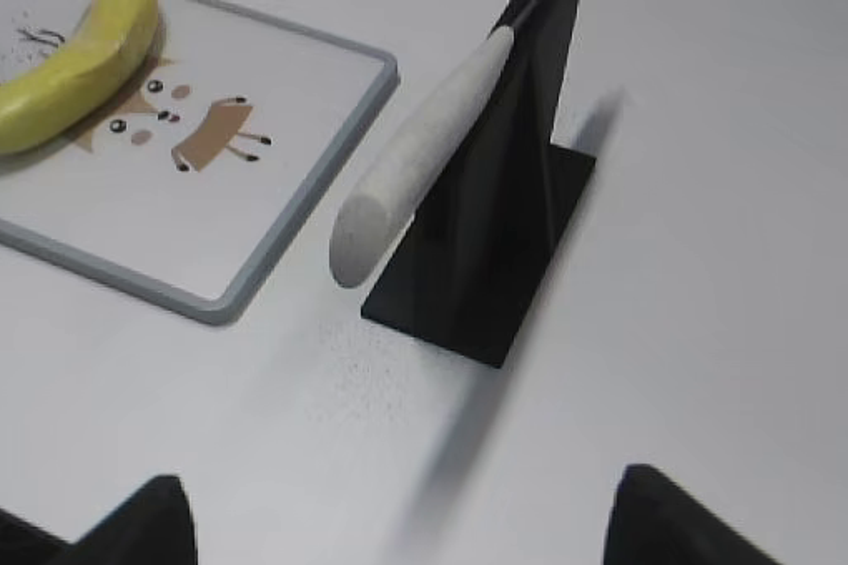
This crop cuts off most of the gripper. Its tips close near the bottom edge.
**Would a move to the left bring the gripper in line with the banana? Yes or no?**
Yes.

**Report the distance the banana lies ahead of the fingertips along the gripper's heading. Answer in inches.**
14.8 inches.

**As the gripper's camera sees it, which way, up or down, to aim at the banana?**
Up.

